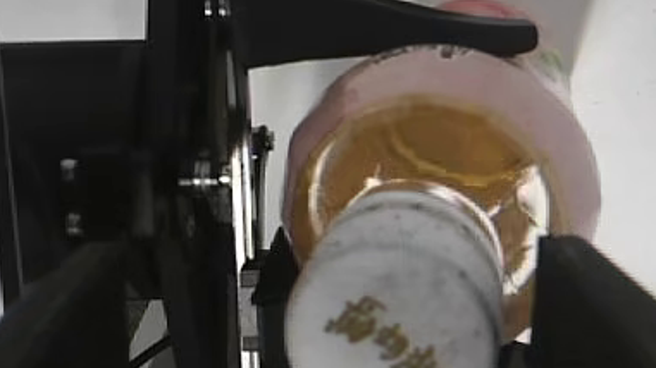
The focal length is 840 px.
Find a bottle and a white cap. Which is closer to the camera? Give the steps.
Bottle: at (433, 165), depth: about 14.2 cm
White cap: at (395, 322), depth: about 10.6 cm
Depths: 10.6 < 14.2
Closer to the camera: white cap
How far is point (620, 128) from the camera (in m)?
0.302
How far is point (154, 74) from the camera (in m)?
0.181
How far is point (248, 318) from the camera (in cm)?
20.4
